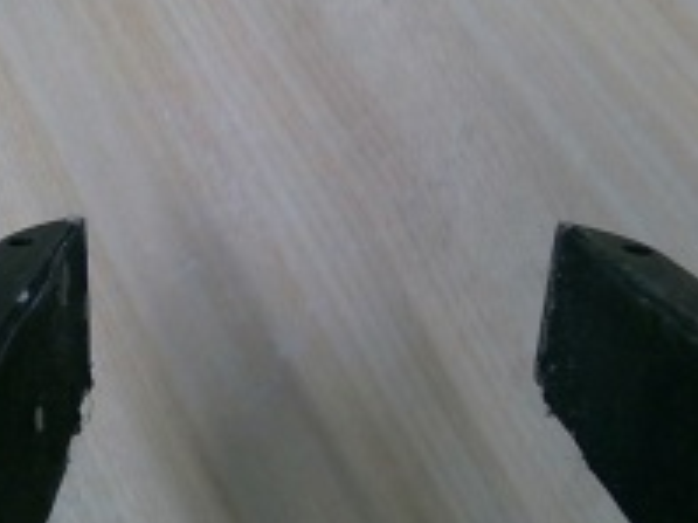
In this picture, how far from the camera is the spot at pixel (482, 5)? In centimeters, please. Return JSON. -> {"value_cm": 15.1}
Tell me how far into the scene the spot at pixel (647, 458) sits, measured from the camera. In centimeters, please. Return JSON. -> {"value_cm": 8.1}
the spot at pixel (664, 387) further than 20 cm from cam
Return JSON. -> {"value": false}
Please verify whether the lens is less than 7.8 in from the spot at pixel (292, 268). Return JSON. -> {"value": true}
